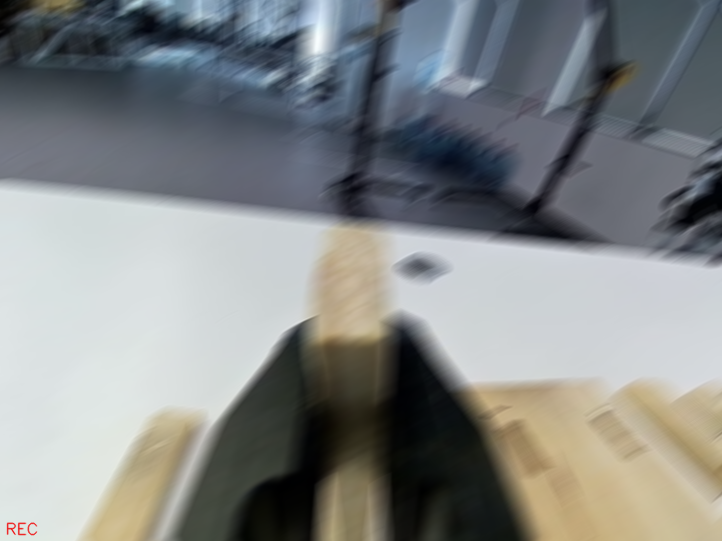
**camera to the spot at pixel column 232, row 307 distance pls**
32.0 centimetres

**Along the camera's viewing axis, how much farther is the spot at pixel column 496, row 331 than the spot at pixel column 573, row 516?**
18.0 centimetres

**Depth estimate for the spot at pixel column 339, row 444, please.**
6.7 centimetres

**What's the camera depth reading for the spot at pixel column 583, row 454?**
23.1 centimetres

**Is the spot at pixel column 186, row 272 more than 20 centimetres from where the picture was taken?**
yes

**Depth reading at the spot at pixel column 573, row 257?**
60.9 centimetres

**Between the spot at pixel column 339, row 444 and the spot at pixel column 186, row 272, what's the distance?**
33.4 centimetres

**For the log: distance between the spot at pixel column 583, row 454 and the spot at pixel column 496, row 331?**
15.8 centimetres

